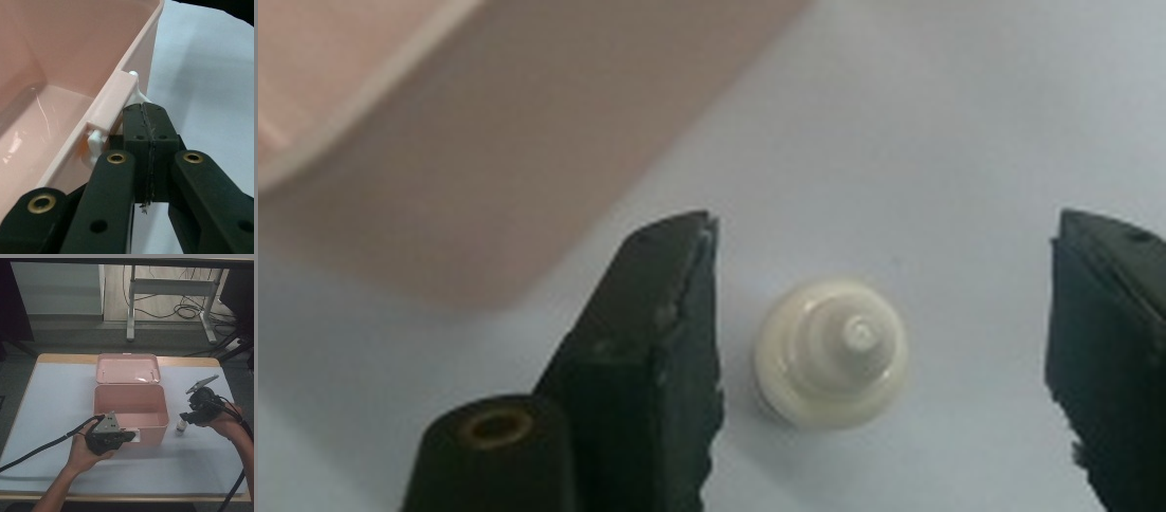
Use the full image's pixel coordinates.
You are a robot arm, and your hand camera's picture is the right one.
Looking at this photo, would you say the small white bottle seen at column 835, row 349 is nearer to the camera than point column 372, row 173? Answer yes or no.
No
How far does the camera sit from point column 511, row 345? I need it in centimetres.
22.0 centimetres
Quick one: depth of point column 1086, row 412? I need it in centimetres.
8.6 centimetres
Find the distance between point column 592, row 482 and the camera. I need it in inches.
3.0 inches
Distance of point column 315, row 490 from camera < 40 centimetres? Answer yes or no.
Yes
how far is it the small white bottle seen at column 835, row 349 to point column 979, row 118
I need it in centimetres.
11.9 centimetres
